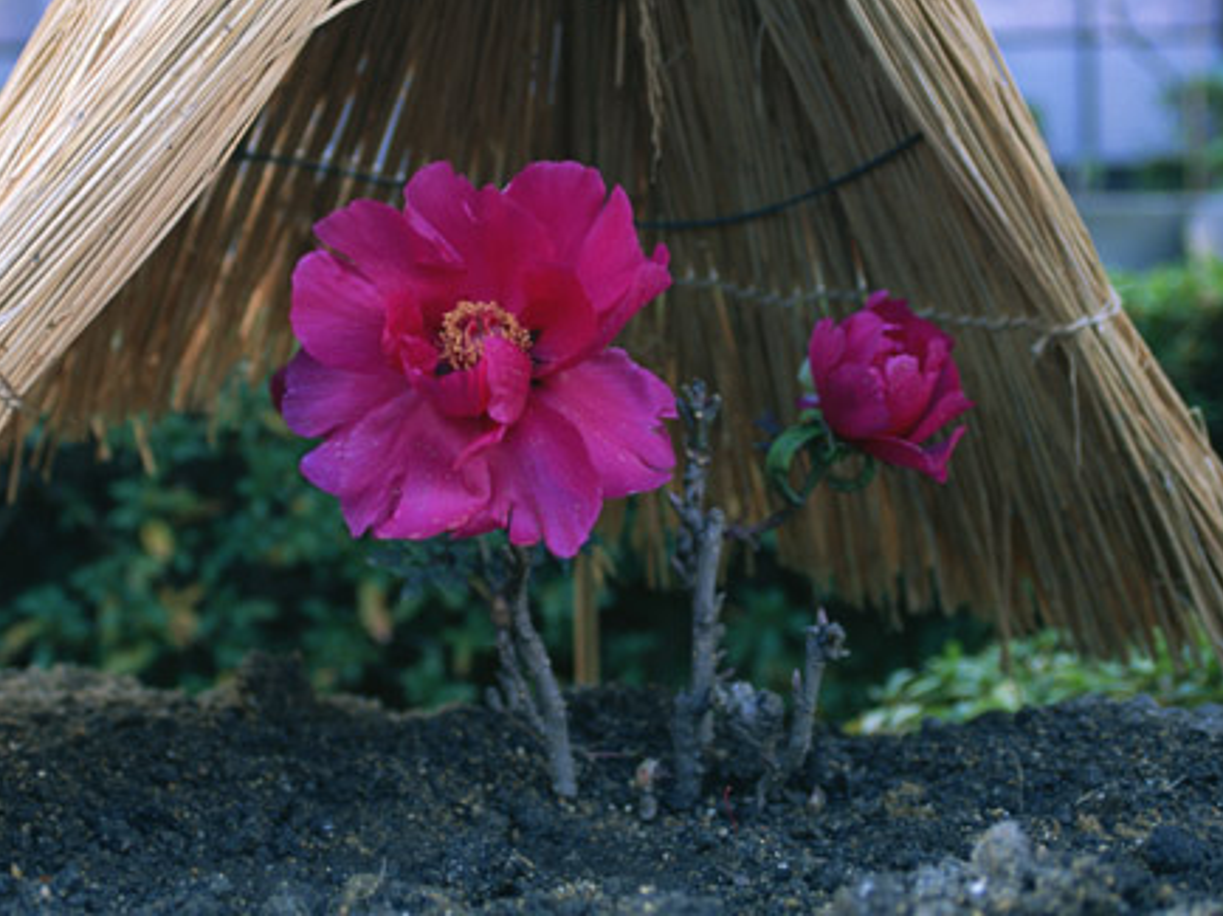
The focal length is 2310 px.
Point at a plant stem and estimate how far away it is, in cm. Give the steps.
Position in the image: (705, 601)
Edges: (694, 804), (700, 381)
Apparent span = sqrt((700 - 694)^2 + (804 - 381)^2) = 423 px
True span: about 18.3 cm
Distance = focal length * true span / apparent span = 2310 * 18.3 / 423 = 99.9 cm
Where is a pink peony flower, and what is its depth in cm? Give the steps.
Position in the image: (477, 359)
Edges: (328, 491), (632, 218)
Apparent span = sqrt((632 - 328)^2 + (491 - 218)^2) = 409 px
True span: about 16.5 cm
Distance = focal length * true span / apparent span = 2310 * 16.5 / 409 = 93.2 cm
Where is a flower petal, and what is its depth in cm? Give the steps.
Position in the image: (395, 469)
Edges: (302, 460), (486, 489)
Apparent span = sqrt((486 - 302)^2 + (489 - 460)^2) = 186 px
True span: about 7.4 cm
Distance = focal length * true span / apparent span = 2310 * 7.4 / 186 = 91.9 cm
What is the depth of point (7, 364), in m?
0.88
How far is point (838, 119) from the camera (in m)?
1.07
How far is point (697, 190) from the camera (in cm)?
116.5
